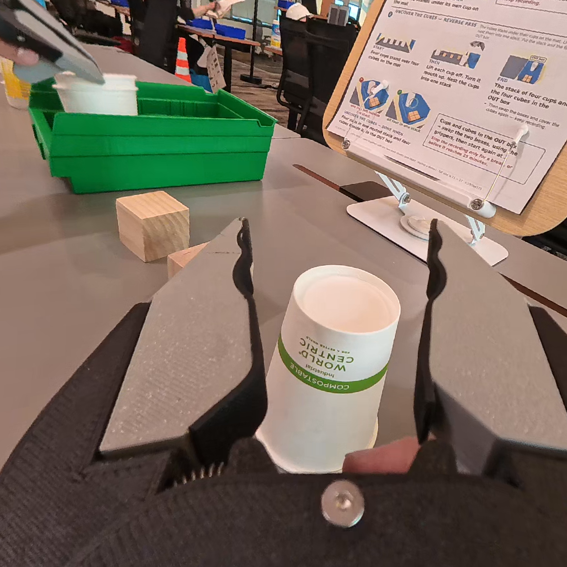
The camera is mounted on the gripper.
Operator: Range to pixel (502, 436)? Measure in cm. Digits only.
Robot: 5.9
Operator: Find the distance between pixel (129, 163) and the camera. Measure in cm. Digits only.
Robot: 49.4
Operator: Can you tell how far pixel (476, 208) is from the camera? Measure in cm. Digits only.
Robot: 34.7
